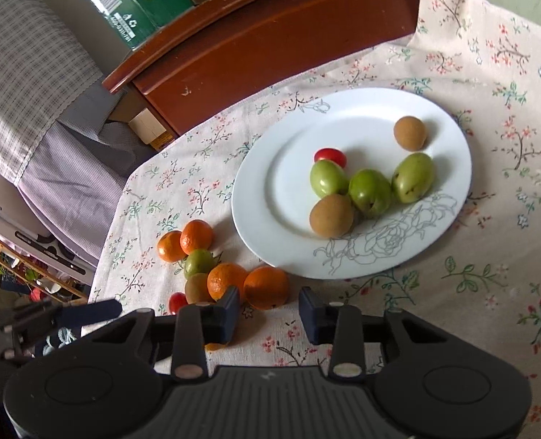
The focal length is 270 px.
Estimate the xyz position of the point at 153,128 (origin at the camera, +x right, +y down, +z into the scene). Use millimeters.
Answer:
(-251, -197, 519)

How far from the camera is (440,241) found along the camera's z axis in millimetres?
144

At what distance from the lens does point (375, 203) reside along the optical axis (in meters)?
0.16

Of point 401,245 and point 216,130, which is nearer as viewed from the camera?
point 401,245

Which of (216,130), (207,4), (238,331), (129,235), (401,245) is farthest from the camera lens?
(216,130)

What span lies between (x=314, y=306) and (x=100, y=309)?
173mm

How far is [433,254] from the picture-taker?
14.3 cm

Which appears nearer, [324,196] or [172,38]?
[324,196]

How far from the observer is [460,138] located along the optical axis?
161 millimetres

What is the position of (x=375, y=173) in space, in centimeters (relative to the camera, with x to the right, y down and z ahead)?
(6.8, -3.0, 16.4)

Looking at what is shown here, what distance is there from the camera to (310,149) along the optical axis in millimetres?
246

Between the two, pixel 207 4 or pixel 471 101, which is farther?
pixel 207 4

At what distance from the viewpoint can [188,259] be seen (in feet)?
0.71

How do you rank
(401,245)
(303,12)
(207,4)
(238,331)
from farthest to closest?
(303,12), (207,4), (238,331), (401,245)

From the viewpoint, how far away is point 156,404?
0.04 metres

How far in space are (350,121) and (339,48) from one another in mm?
145

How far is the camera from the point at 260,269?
0.17 m

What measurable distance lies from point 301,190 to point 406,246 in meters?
0.10

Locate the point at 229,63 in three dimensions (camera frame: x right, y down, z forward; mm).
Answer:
(-54, -209, 314)

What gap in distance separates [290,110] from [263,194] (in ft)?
0.43

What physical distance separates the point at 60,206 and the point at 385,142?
673mm

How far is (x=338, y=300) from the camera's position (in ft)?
0.53

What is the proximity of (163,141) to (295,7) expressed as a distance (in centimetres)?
41.8
